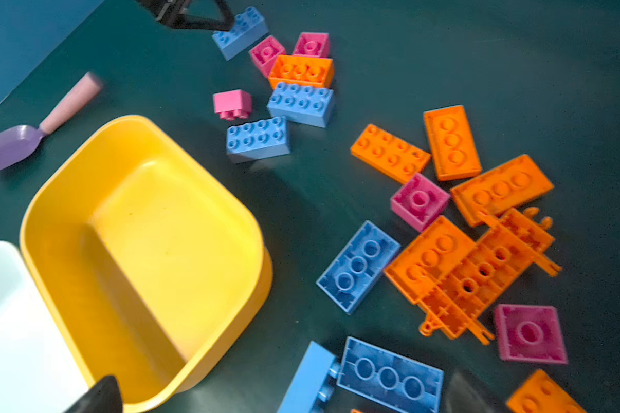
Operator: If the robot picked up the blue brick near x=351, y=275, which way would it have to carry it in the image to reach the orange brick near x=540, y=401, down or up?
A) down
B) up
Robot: A) down
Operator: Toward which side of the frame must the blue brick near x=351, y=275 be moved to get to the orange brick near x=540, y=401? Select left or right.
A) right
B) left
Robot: A) right
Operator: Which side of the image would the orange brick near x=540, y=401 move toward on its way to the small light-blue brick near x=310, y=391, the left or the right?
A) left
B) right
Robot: A) left
